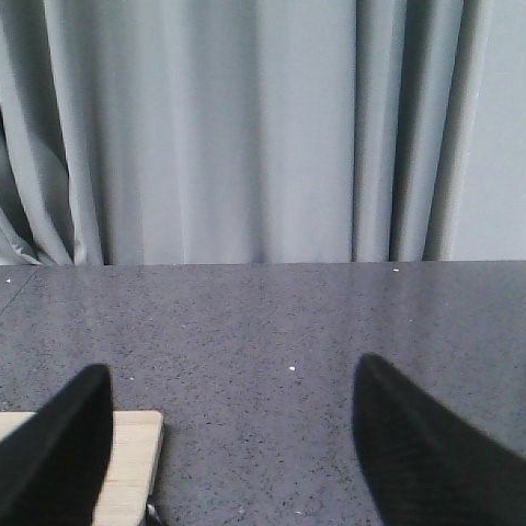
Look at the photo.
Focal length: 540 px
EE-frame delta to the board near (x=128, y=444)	7.8 cm left / 20.6 cm down / 23.0 cm forward
